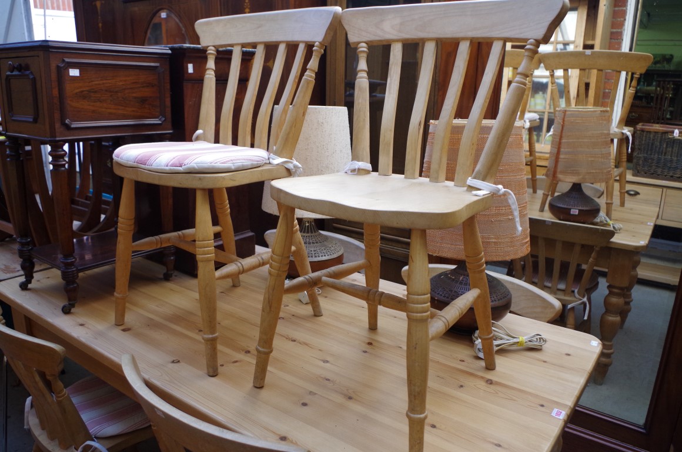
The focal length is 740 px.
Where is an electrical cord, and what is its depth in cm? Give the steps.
Location: (507, 340)
Edge pixels: (472, 339), (546, 339)
Size in pixels = 546 - 472 = 74 px
Physical size: about 16.9 cm
Distance from the camera = focal length * physical size / size in pixels = 740 * 16.9 / 74 = 169.0 cm
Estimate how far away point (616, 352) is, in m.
1.906
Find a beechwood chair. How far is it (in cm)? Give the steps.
Location: (223, 154)
Edge pixels: (122, 323), (291, 9)
Size in pixels = sqrt((291 - 122)^2 + (323 - 9)^2) = 357 px
Physical size: about 81.7 cm
Distance from the camera = focal length * physical size / size in pixels = 740 * 81.7 / 357 = 169.4 cm
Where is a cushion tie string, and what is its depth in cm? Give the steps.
Location: (497, 191)
Edge pixels: (469, 178), (520, 221)
Size in pixels = sqrt((520 - 469)^2 + (221 - 178)^2) = 67 px
Physical size: about 13.0 cm
Distance from the camera = focal length * physical size / size in pixels = 740 * 13.0 / 67 = 143.6 cm
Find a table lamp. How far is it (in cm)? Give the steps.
Location: (487, 224)
Edge pixels: (467, 332), (494, 122)
Size in pixels = sqrt((494 - 467)^2 + (332 - 122)^2) = 212 px
Physical size: about 47.7 cm
Distance from the camera = focal length * physical size / size in pixels = 740 * 47.7 / 212 = 166.5 cm
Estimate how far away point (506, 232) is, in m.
1.644
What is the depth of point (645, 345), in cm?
184.7
